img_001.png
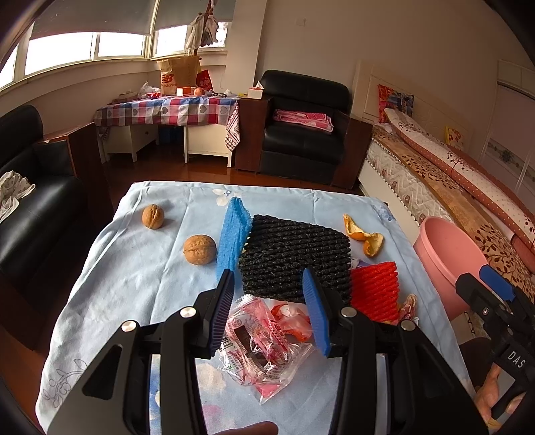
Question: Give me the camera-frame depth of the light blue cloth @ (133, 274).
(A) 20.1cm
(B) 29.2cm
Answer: (A)

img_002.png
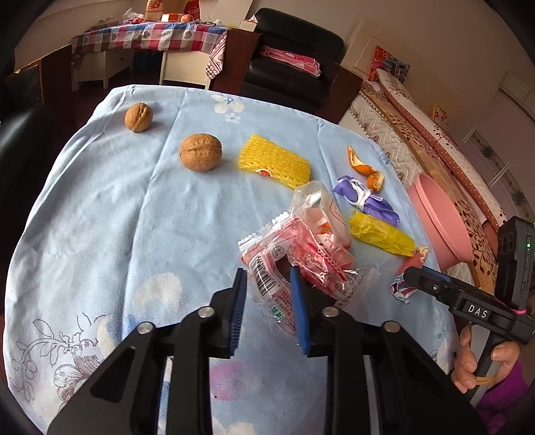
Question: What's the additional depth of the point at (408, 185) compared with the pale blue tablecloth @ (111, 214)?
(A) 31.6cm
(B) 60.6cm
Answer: (B)

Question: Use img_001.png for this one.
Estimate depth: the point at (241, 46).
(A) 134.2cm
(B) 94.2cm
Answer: (A)

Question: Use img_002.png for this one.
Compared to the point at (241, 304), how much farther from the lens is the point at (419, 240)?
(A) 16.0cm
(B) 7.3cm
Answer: (A)

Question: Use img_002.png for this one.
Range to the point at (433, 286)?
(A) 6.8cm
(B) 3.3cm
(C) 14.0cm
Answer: (C)

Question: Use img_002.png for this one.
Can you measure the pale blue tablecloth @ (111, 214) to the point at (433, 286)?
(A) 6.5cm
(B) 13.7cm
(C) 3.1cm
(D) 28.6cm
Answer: (D)

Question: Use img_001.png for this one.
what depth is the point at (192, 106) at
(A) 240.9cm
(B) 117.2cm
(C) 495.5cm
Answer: (B)

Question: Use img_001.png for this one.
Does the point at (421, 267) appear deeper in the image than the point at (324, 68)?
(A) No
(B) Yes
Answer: (A)

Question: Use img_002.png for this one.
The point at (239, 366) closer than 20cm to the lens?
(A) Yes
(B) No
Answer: (A)

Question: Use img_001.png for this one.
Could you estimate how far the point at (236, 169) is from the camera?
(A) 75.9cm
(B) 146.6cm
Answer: (B)

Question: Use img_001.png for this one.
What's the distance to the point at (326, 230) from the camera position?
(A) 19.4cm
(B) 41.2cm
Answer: (A)

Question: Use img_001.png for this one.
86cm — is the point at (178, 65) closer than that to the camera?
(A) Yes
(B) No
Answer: (B)

